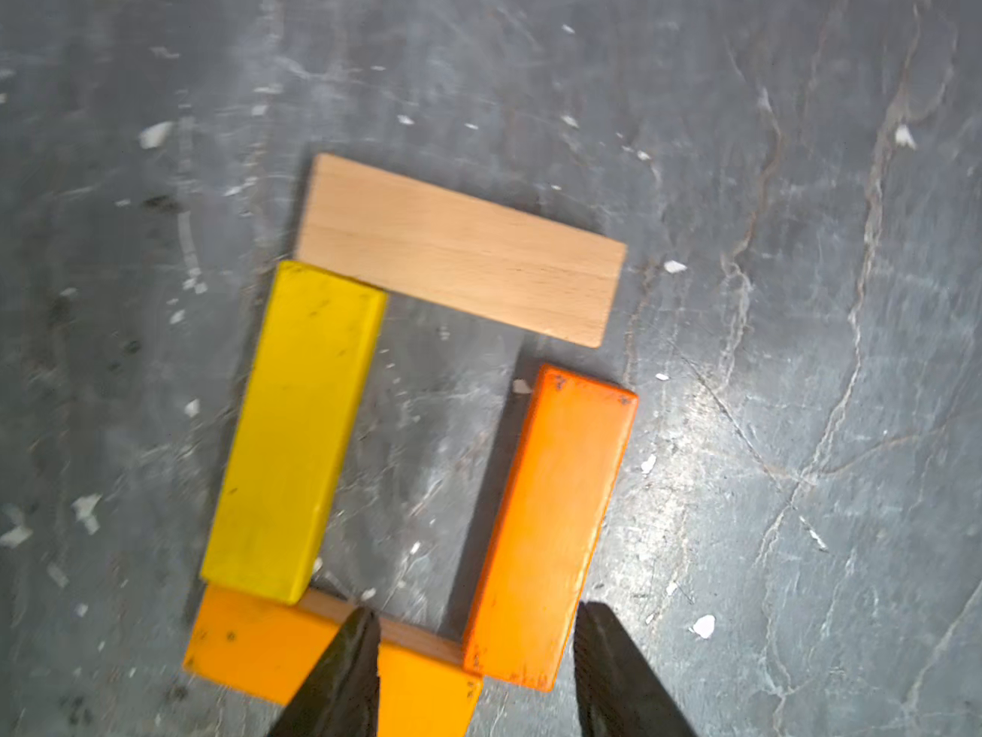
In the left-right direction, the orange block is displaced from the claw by 0.8 in right.
